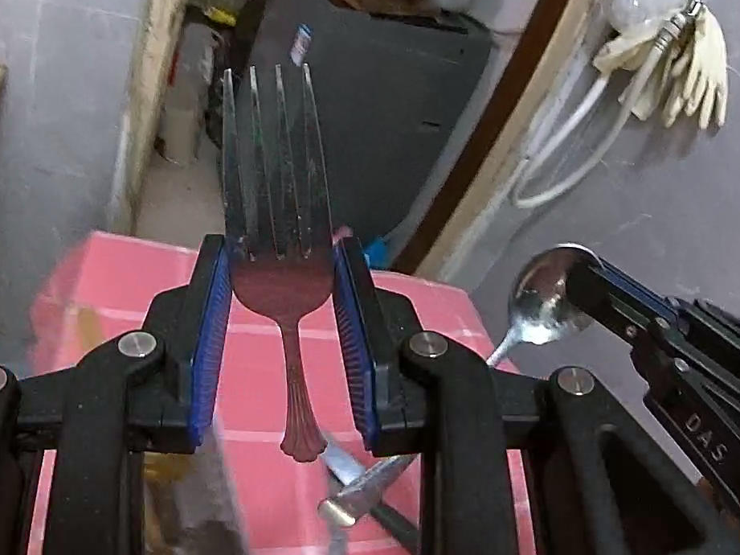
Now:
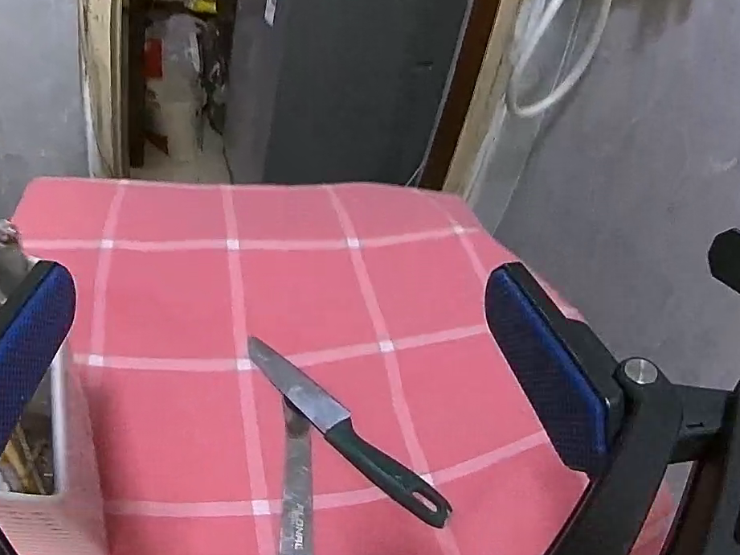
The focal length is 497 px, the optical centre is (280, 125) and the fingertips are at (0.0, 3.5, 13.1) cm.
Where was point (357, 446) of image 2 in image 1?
[384, 510]
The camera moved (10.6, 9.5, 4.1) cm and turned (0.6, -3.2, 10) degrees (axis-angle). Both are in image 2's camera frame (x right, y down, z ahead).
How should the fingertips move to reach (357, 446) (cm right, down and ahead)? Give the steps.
Match in image 1: (384, 510)
Lens distortion: too large to triangulate
Depth by eye: about 26.0 cm
Right of the camera: about 4.8 cm
Down from the camera: about 20.0 cm
Offset = (right, down, depth) - fingertips = (4.8, 20.0, 26.0) - (0.0, 3.5, 13.1) = (4.8, 16.5, 12.9) cm
Would the fingertips close on that exact spot? no
